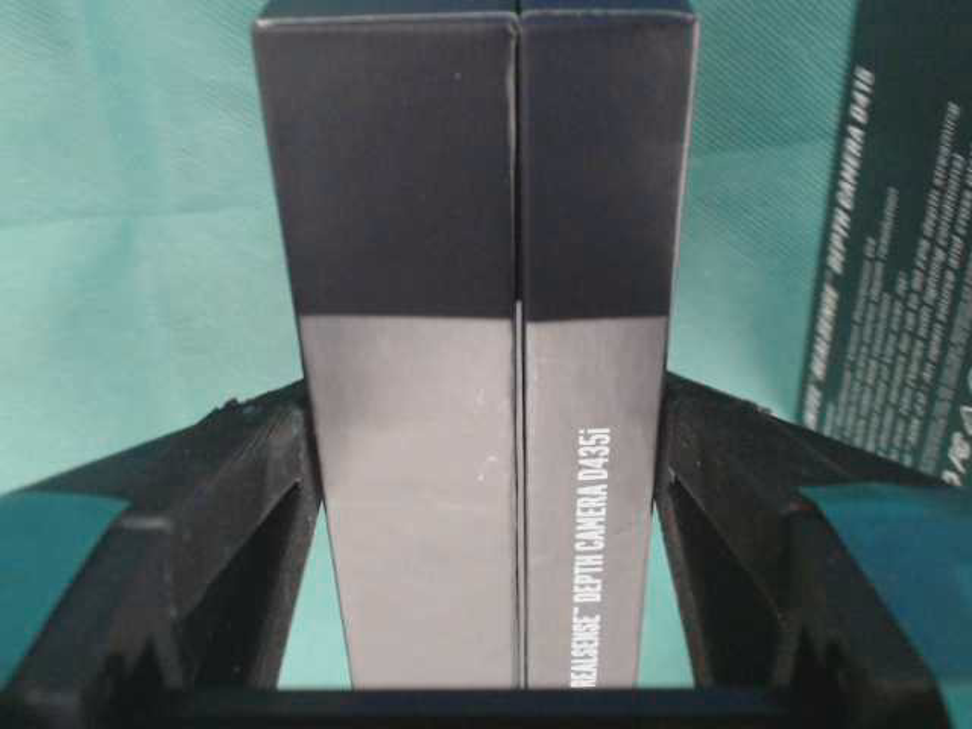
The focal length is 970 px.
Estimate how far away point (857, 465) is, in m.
0.113
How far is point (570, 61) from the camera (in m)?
0.121
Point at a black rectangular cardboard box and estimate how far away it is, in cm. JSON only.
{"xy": [389, 97], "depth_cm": 12.3}
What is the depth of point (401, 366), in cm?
14.5
